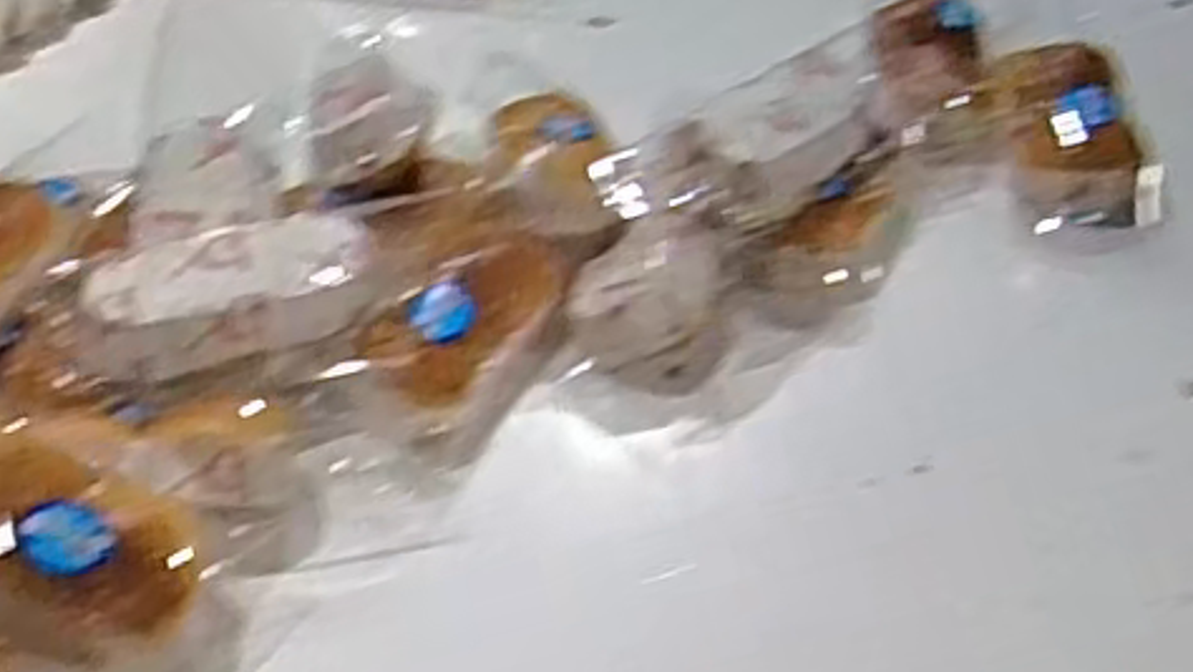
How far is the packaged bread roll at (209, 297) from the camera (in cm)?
68.2
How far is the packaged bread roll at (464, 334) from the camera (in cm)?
71.5
